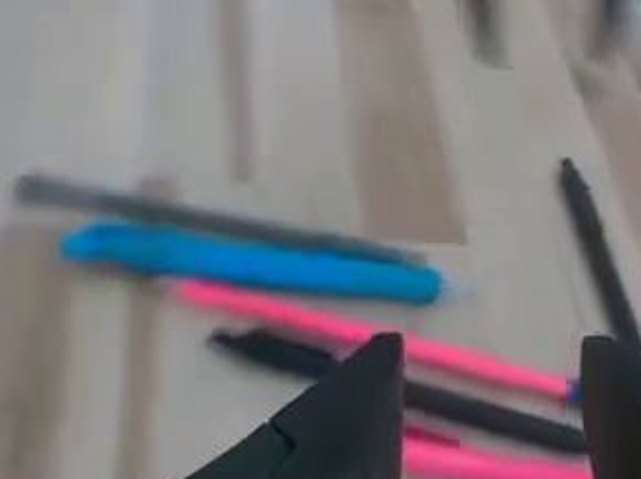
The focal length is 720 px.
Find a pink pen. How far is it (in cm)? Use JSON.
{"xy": [211, 296], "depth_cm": 24.8}
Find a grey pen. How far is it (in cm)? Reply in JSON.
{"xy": [49, 190], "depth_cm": 25.6}
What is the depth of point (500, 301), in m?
0.29
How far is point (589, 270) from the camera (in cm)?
31.8
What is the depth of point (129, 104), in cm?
29.5
